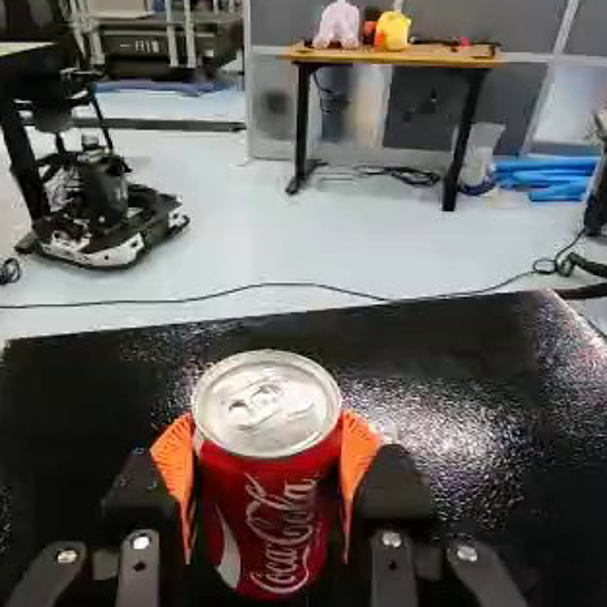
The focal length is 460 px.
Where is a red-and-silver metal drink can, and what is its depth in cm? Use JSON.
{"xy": [268, 408], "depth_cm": 16.9}
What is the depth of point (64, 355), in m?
0.348
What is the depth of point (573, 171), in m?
2.600
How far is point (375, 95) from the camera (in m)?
2.664
